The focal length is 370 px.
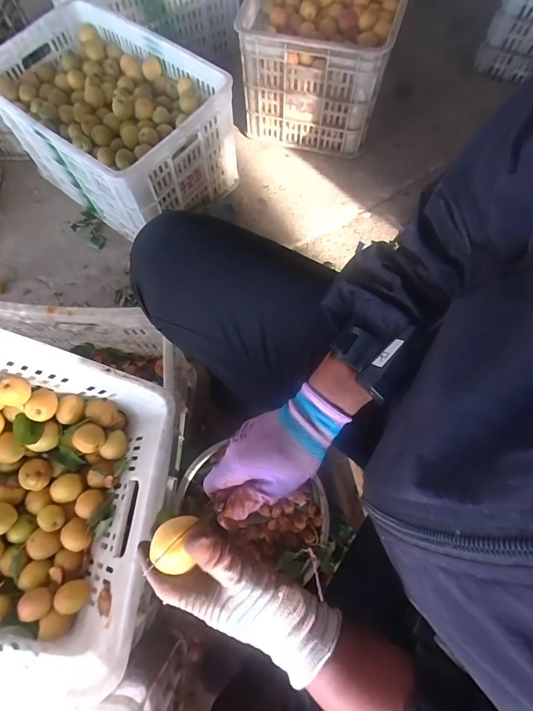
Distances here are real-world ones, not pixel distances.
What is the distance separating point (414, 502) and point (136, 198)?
29.47 inches

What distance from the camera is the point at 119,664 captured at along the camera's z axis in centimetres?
41.2

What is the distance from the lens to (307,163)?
94.9 cm

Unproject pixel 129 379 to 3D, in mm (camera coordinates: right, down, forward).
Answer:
(-188, 34, 497)

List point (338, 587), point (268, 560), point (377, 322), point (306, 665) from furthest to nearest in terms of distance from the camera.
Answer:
point (268, 560) → point (338, 587) → point (377, 322) → point (306, 665)

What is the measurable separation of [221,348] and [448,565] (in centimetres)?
32.3

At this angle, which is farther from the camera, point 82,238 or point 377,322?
point 82,238

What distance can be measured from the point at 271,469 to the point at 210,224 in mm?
288

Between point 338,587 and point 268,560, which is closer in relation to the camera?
point 338,587

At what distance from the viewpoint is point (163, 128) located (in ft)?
2.45

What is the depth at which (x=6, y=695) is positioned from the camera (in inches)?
14.37

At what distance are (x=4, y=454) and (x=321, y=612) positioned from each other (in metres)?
0.47

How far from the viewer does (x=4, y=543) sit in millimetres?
510

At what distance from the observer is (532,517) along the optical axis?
0.456 feet

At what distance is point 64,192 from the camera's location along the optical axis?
923 millimetres

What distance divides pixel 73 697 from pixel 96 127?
3.028ft

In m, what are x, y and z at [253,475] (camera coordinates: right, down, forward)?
(-0.012, 0.110, 0.335)

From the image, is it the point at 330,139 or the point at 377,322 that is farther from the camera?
the point at 330,139

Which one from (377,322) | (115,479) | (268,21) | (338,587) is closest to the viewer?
(377,322)

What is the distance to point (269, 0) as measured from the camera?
72.8cm

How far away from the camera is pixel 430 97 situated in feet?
3.51

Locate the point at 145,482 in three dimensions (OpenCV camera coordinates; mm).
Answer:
(-165, 172, 490)

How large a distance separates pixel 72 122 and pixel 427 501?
0.97 m
